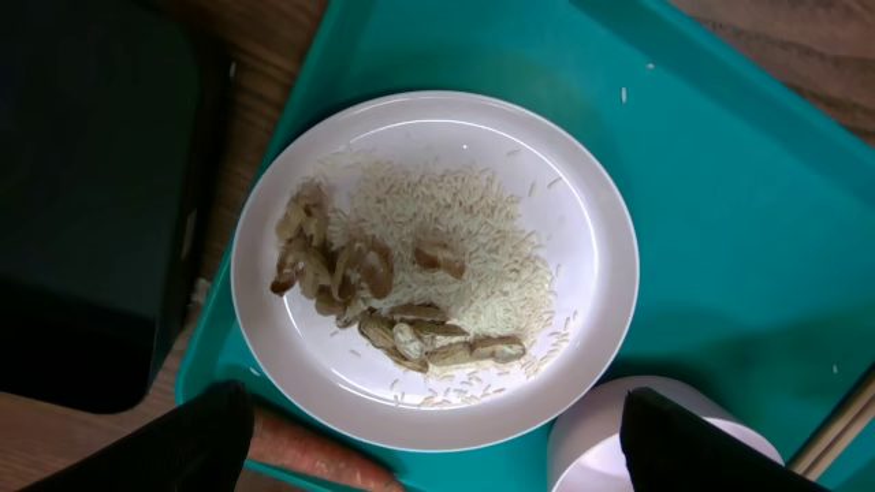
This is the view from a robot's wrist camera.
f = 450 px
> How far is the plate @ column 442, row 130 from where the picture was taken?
19.0 cm
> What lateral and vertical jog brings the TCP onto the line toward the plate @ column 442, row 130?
right 0.2 cm; up 3.4 cm
